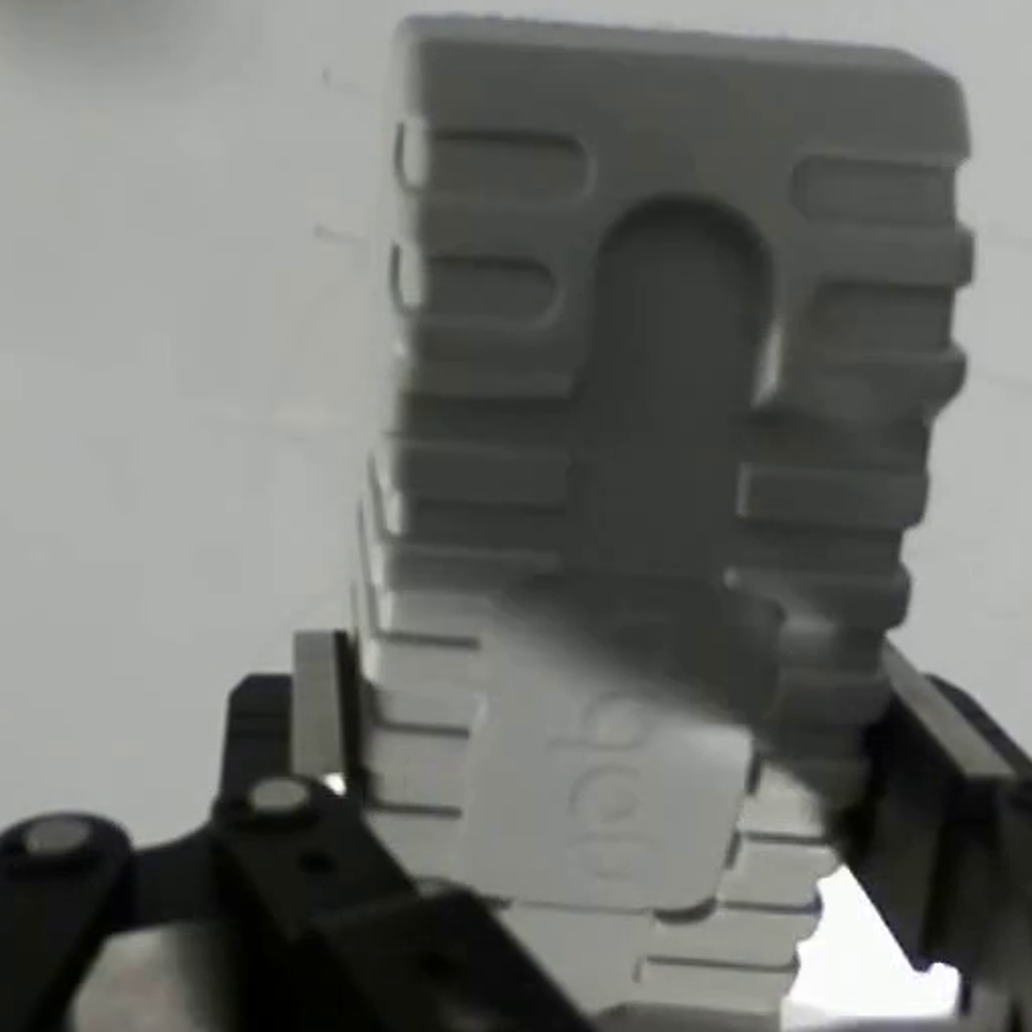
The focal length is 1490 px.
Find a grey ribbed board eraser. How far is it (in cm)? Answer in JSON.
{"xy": [676, 228], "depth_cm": 13.6}
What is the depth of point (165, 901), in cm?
12.3
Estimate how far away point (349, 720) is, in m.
0.155
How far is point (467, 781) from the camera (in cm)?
15.3
